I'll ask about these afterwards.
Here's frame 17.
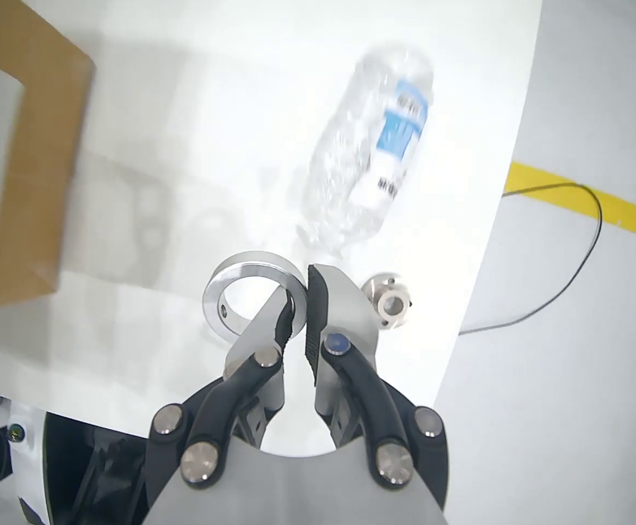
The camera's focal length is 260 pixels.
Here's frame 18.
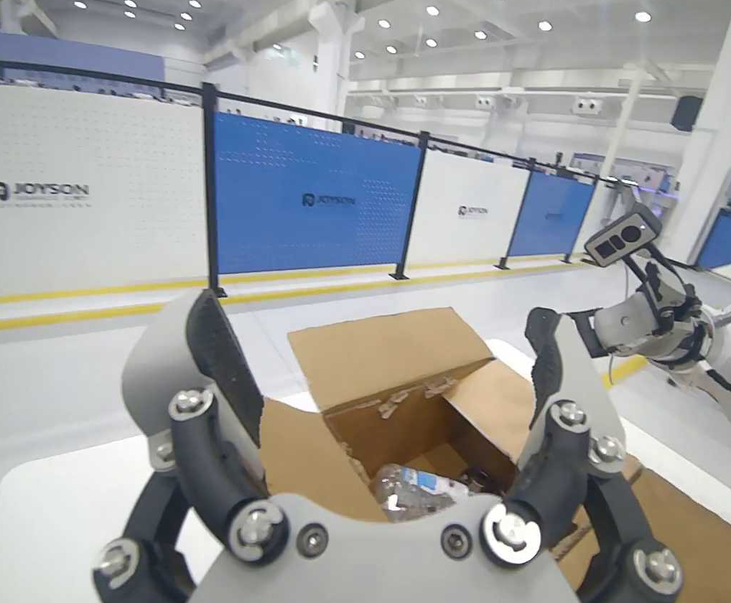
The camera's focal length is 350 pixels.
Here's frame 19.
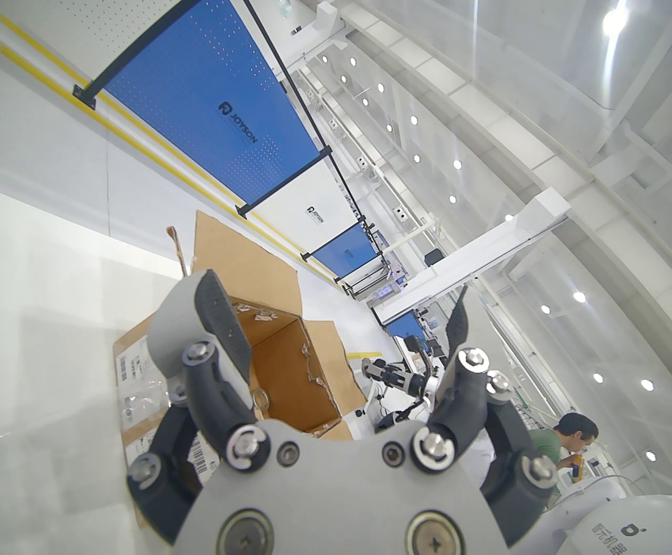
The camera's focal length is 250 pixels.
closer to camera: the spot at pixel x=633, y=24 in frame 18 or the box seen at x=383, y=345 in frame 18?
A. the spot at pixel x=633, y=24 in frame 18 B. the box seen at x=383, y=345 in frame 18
B.
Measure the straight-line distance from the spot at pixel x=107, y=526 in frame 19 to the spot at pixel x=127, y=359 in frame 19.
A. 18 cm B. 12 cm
A.
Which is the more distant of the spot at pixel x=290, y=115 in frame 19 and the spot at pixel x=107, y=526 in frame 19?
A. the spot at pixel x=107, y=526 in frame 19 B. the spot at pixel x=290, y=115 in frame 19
B.
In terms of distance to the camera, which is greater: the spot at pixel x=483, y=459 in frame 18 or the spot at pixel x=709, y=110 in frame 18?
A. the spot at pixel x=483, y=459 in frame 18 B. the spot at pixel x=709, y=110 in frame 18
B.
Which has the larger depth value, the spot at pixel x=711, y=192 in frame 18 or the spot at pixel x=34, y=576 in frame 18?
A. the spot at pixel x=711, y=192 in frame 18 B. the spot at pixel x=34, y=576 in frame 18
A.
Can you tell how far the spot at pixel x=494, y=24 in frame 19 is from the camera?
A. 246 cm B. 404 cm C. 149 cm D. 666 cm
B.
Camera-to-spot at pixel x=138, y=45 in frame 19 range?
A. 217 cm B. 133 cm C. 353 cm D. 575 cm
B.
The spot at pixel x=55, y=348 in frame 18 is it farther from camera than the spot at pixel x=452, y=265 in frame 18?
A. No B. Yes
A.
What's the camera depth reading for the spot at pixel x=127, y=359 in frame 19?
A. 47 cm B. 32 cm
B.
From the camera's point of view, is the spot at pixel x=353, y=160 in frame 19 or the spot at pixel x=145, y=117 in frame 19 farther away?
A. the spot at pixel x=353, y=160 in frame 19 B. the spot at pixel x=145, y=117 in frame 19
A.
